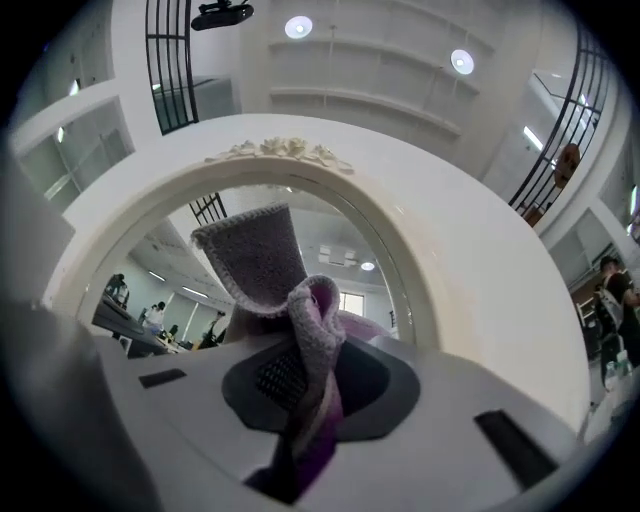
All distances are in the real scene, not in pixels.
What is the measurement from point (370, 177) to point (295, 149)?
0.15 metres

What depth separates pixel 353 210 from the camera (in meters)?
0.22

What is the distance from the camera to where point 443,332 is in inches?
3.49

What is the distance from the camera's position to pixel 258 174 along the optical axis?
27.2 centimetres

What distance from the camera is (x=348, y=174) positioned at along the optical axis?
0.738ft

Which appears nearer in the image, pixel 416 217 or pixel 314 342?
pixel 314 342

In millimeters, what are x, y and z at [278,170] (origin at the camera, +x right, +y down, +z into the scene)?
(-86, -162, 268)

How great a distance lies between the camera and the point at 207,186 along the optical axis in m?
0.25

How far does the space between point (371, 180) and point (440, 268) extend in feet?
0.55

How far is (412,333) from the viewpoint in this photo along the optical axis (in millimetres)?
113

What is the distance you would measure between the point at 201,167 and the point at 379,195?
0.33 metres

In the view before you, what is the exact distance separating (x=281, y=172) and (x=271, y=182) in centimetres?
3.1

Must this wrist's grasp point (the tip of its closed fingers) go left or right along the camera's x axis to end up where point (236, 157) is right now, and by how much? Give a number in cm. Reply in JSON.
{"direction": "left", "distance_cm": 16.4}

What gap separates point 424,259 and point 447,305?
0.157 ft

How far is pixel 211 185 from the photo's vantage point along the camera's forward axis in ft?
0.83

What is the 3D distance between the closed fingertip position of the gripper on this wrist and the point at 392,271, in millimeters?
105

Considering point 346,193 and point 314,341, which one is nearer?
point 314,341

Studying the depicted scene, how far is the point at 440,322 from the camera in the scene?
0.09 meters

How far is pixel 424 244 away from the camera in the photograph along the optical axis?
145 mm

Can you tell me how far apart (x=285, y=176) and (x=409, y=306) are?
293mm

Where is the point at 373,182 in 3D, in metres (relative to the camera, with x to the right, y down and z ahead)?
(0.080, -0.113, 0.220)

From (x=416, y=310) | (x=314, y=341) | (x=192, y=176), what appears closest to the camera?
(x=314, y=341)

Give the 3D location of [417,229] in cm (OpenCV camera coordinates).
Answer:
(11.1, -2.8, 16.0)

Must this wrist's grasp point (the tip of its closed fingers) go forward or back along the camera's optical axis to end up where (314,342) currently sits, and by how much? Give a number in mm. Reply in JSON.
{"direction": "back", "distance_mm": 34}

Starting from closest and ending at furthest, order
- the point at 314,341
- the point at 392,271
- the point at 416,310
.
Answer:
the point at 314,341 → the point at 416,310 → the point at 392,271

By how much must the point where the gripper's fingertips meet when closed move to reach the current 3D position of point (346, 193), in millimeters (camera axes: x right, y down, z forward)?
(44, -147, 119)

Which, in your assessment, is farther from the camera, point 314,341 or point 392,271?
point 392,271
